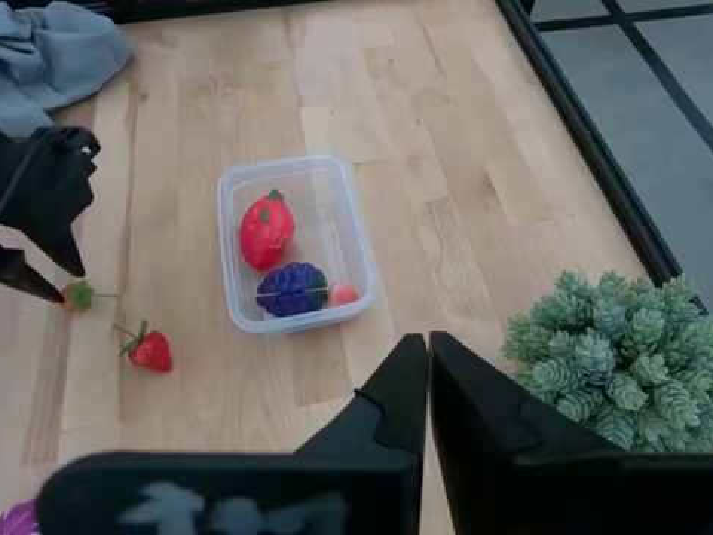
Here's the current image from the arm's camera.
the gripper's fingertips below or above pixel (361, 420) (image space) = above
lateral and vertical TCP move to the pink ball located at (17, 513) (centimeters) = 25.3 to the left, 21.0 down
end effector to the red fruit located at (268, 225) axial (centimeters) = 31.8
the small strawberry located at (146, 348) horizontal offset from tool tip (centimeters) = 19.8 to the left
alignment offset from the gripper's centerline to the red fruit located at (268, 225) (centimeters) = 10.8 to the left, 5.7 down
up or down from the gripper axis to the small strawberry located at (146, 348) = down
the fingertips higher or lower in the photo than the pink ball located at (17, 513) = higher
